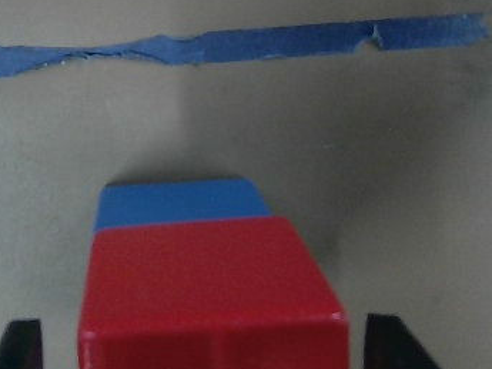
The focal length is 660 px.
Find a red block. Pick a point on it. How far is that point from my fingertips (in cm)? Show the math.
Where the fingertips would meet: pixel (201, 344), depth ≈ 16.0 cm
Red block: pixel (214, 332), depth ≈ 12.3 cm
Forward = object depth - fingertip depth = 12.3 - 16.0 = -3.7 cm
Right of the fingertips ≈ 0.0 cm
Down from the fingertips ≈ -1.5 cm
Straight-line distance = sqrt(forward^2 + right^2 + down^2) = sqrt((-3.7)^2 + 0.0^2 + (-1.5)^2) = 4.0 cm
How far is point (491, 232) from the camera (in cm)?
22.2
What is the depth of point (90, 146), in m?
0.214
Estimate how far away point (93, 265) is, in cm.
15.0
